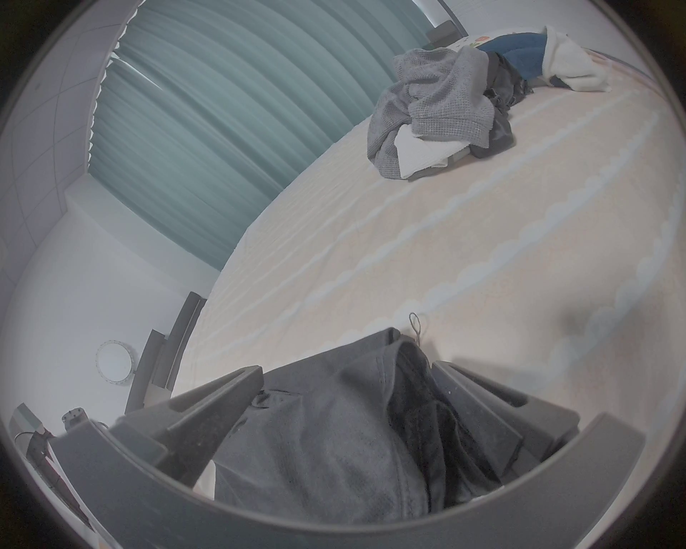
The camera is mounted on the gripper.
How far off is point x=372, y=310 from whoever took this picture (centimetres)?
approximately 15.9 centimetres
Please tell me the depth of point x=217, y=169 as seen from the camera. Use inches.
approximately 51.0 inches
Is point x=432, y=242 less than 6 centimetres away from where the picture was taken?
no
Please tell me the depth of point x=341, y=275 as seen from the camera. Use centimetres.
approximately 21.5 centimetres
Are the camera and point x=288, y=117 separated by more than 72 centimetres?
yes
